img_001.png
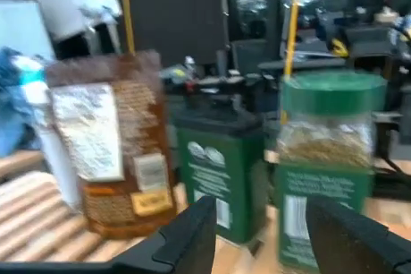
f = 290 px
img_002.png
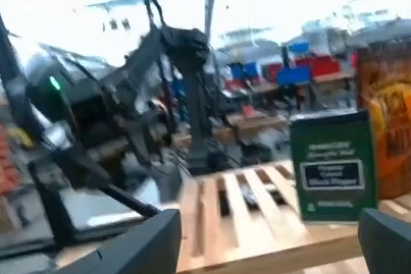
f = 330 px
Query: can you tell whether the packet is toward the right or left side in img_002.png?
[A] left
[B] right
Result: B
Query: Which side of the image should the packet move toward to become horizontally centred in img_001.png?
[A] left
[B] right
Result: B
